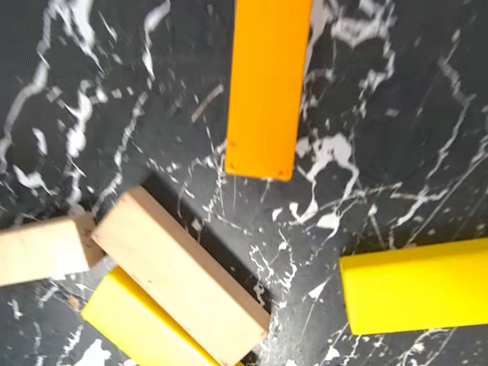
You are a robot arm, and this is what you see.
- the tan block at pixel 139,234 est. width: 1.3in
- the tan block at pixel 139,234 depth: 5.8in
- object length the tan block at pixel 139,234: 3.5in
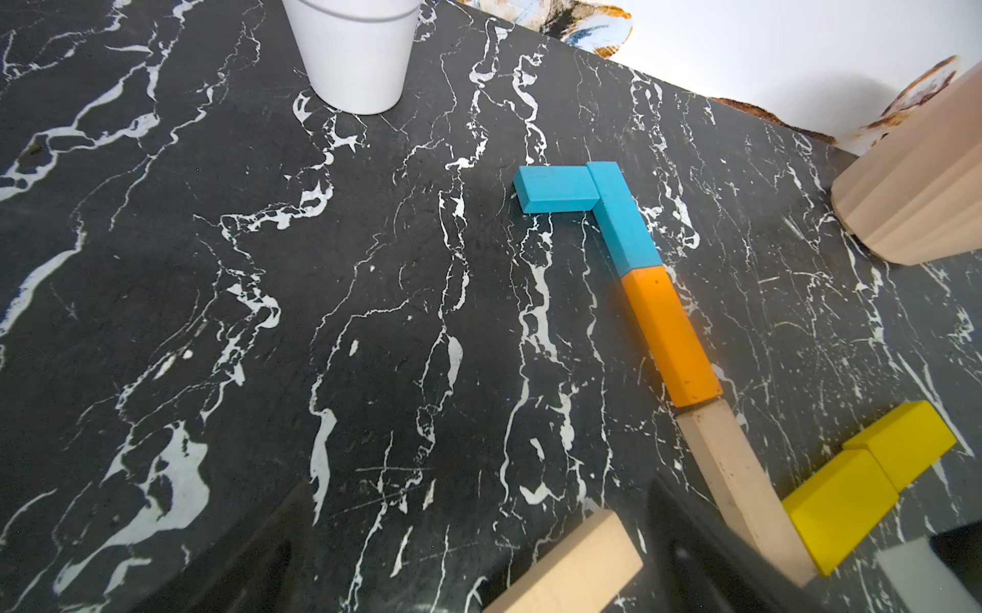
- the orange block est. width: 1.2in
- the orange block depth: 8.5in
